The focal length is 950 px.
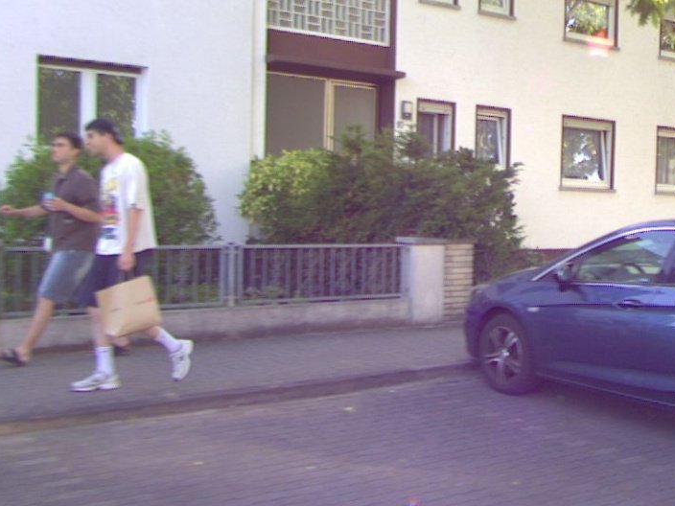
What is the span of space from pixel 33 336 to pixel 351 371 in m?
2.47

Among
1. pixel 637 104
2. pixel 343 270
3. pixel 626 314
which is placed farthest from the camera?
pixel 637 104

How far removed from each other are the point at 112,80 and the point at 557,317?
878 cm

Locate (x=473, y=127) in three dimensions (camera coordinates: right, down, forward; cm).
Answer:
(244, -214, 1681)

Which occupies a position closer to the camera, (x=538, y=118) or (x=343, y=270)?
(x=343, y=270)

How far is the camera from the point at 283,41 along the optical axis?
15164 mm

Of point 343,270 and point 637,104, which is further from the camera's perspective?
point 637,104

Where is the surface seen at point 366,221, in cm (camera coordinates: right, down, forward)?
(37, -36, 1151)

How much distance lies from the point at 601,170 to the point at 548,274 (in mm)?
13393

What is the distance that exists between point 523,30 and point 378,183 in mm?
7329

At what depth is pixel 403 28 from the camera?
16.0 m

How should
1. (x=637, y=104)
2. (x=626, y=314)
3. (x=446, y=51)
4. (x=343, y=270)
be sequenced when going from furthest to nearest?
(x=637, y=104), (x=446, y=51), (x=343, y=270), (x=626, y=314)

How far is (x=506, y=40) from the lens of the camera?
56.2 feet

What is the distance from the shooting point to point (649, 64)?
19112 mm

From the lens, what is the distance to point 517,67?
17.3m

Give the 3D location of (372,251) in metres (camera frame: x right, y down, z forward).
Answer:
(0.45, -0.02, 11.41)

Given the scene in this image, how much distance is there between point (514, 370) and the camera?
299 inches

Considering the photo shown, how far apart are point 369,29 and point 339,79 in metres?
0.95

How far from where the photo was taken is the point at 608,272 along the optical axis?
6.67m

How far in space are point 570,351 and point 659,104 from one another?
1413 centimetres

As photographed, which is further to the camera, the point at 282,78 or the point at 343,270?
the point at 282,78

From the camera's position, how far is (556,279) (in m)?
6.97

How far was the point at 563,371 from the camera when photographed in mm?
6883
